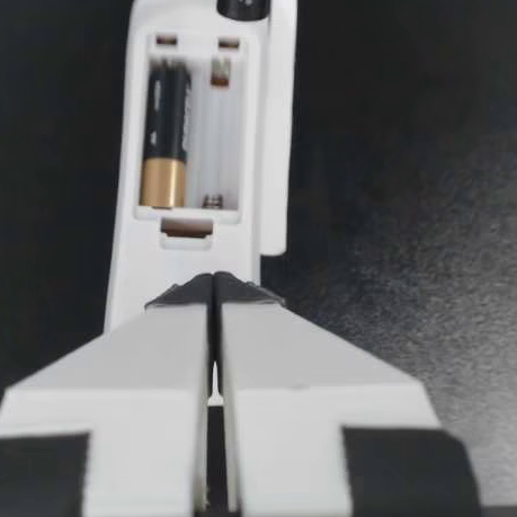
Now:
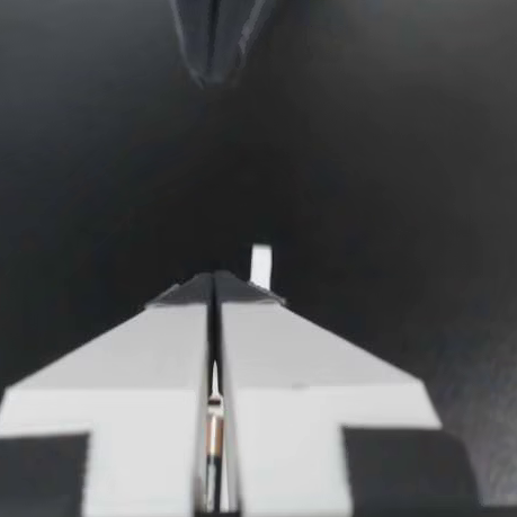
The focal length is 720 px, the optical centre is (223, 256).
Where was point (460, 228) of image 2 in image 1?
out of view
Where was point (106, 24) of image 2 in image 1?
out of view
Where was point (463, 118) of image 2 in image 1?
out of view
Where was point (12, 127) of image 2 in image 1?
out of view
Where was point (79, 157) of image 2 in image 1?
out of view
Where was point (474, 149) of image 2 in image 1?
out of view
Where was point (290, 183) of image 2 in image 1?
out of view
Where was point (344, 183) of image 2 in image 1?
out of view
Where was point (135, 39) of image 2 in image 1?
out of view
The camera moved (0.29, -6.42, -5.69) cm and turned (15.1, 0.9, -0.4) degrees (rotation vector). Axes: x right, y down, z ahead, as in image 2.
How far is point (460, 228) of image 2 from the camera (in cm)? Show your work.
In image 1: out of view, so can't triangulate
Depth ≈ 35.0 cm
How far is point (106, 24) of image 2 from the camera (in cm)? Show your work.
In image 1: out of view, so can't triangulate
Depth ≈ 39.6 cm
